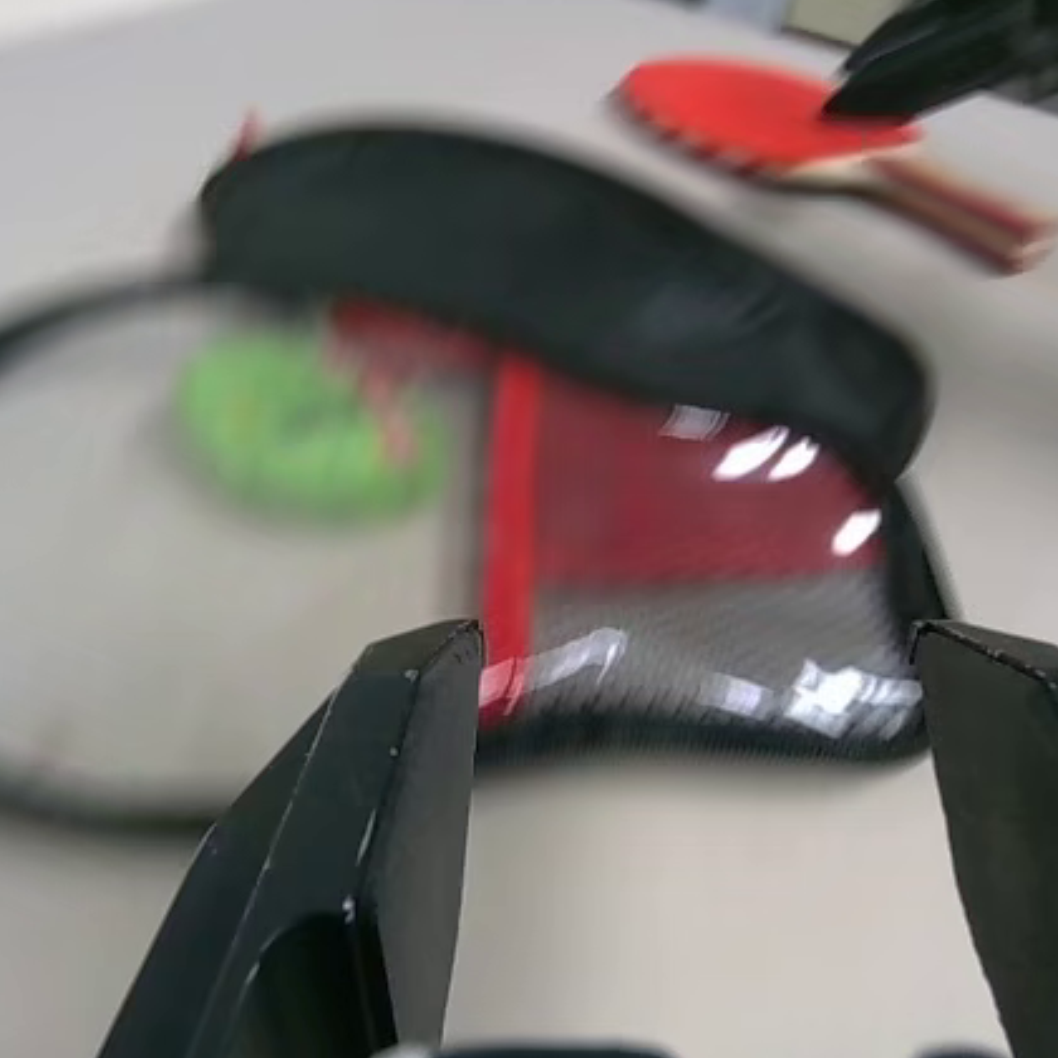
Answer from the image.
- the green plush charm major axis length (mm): 70
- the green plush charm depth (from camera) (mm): 249
